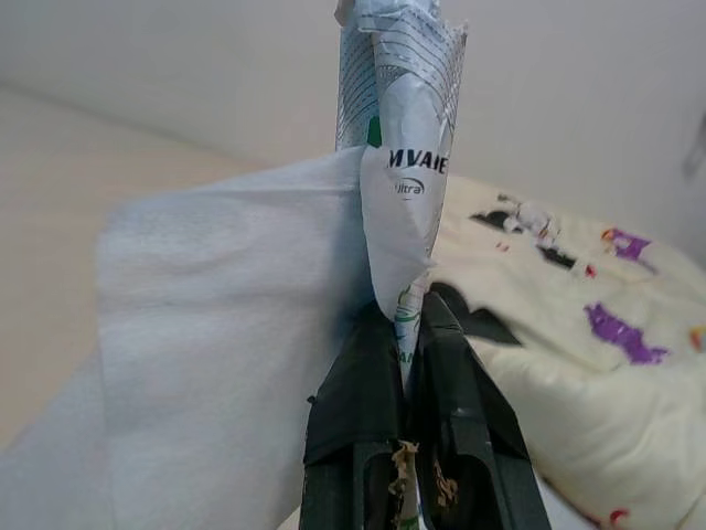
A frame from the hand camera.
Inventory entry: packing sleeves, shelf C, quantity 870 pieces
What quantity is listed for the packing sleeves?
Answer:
870 pieces
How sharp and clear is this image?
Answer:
It is somewhat soft and grainy, with the background blurrier than the wrapper.
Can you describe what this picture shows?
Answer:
A gripper holds a crumpled printed wrapper beside a thin pale sheet, with cream fabric bearing cartoon-like figures in the background.
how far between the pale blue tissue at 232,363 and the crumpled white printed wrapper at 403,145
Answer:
0.05 metres
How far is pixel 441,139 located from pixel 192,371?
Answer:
0.06 metres
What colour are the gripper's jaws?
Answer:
Black
